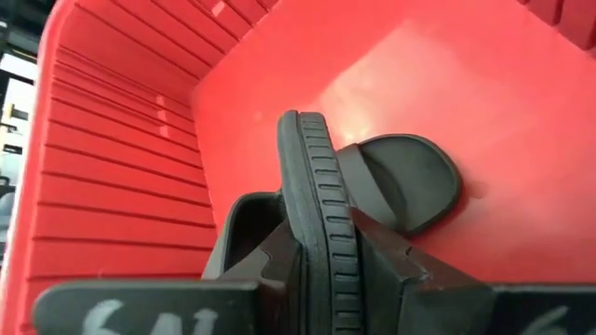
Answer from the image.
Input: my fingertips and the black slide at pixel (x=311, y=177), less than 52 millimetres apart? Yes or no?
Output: Yes.
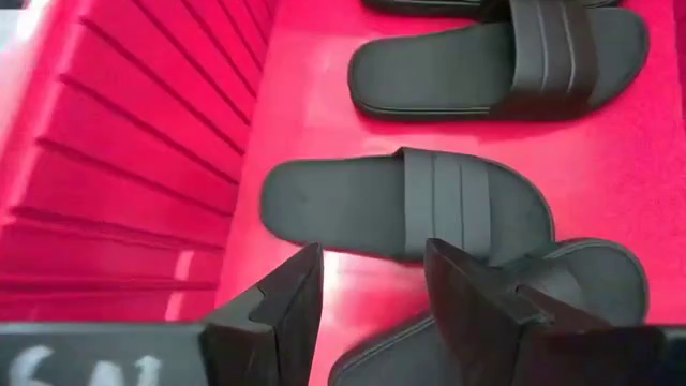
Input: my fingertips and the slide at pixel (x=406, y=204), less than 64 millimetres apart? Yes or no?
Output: No.
